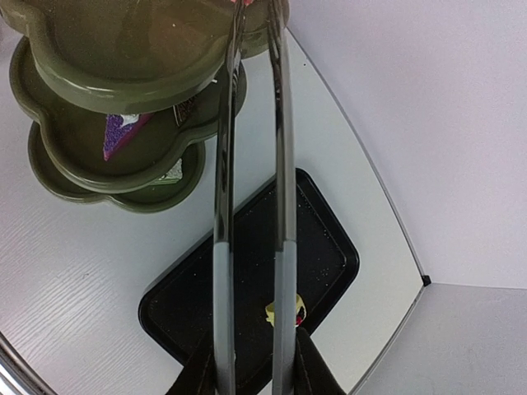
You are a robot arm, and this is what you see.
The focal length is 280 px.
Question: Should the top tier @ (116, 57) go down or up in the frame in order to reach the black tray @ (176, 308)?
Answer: Down

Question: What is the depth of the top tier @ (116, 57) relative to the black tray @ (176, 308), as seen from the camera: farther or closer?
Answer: Closer

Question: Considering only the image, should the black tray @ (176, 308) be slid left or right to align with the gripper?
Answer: Right

